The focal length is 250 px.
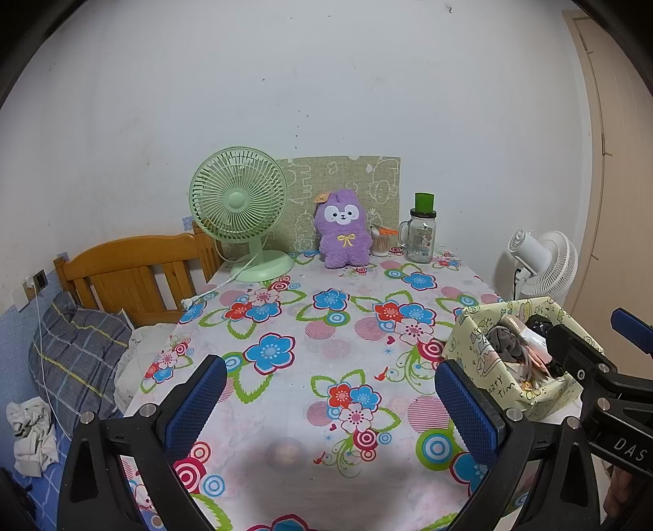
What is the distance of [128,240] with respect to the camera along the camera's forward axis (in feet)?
2.172

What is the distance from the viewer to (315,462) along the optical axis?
224 mm

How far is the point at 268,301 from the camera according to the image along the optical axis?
1.715 feet

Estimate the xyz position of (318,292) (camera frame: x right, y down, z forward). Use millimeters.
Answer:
(-24, 14, 548)

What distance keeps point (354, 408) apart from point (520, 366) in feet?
0.737

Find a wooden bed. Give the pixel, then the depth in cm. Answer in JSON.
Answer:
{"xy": [127, 274], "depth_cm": 71.9}

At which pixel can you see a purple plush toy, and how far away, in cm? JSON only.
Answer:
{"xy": [344, 234], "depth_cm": 63.2}

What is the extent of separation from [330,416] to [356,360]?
0.104m

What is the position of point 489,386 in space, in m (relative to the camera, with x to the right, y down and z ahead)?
(0.173, 0.108, 0.215)

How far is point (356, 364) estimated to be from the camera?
357 millimetres

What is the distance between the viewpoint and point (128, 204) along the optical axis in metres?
0.637

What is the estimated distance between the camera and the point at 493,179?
685mm

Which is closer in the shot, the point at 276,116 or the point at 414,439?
the point at 414,439

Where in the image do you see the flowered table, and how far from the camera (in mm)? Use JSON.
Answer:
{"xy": [327, 343], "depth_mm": 401}

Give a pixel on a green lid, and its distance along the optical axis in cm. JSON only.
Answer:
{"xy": [424, 202], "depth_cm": 59.3}

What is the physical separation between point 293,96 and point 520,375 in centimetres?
80.0

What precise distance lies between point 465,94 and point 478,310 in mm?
741

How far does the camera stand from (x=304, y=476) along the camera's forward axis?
0.209 metres

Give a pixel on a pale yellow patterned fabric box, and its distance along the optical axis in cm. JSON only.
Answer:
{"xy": [490, 368], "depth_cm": 21.8}

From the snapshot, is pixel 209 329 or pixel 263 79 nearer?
pixel 209 329

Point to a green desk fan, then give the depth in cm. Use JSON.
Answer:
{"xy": [241, 213], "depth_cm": 48.7}

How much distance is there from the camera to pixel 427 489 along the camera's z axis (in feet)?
0.593

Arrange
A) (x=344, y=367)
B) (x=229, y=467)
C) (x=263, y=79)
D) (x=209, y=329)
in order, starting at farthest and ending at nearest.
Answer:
(x=263, y=79) → (x=209, y=329) → (x=344, y=367) → (x=229, y=467)
